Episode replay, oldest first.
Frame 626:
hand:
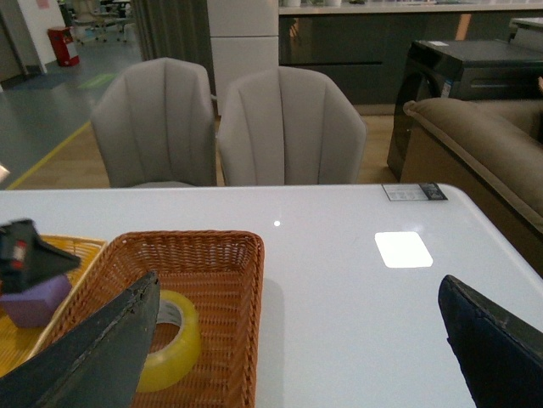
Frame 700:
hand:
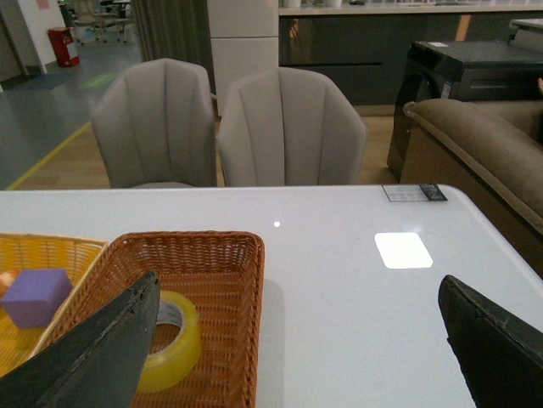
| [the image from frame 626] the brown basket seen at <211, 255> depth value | 53.8 cm |
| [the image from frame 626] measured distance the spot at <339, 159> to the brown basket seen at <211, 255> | 66.6 cm |
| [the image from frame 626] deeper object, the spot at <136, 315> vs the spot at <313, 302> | The spot at <313, 302> |
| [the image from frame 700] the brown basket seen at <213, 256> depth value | 53.7 cm |
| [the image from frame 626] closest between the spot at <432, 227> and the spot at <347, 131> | The spot at <432, 227> |
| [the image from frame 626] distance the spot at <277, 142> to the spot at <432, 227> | 54.7 cm |
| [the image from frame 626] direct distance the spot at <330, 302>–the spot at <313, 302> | 2.7 cm |
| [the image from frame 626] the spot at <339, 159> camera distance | 107.9 cm |
